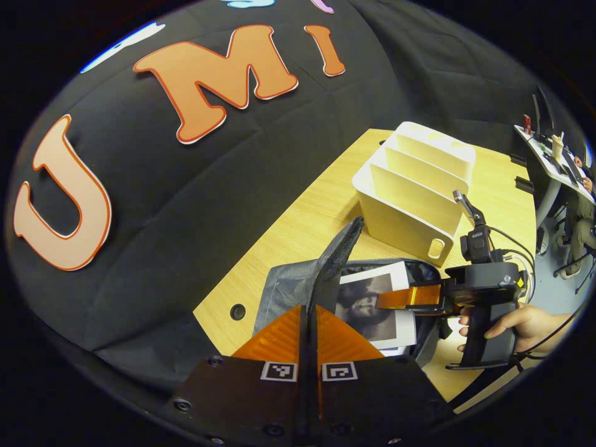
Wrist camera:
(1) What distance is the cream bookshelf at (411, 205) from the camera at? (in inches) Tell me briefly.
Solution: It's roughly 16.1 in from the lens.
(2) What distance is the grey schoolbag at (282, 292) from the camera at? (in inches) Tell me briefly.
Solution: It's roughly 17.7 in from the lens.
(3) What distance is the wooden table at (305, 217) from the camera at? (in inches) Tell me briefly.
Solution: It's roughly 24.5 in from the lens.
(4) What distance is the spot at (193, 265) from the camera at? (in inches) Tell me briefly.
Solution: It's roughly 19.1 in from the lens.
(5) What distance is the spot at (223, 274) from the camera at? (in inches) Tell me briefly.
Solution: It's roughly 23.0 in from the lens.
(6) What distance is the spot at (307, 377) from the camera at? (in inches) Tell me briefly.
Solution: It's roughly 2.3 in from the lens.
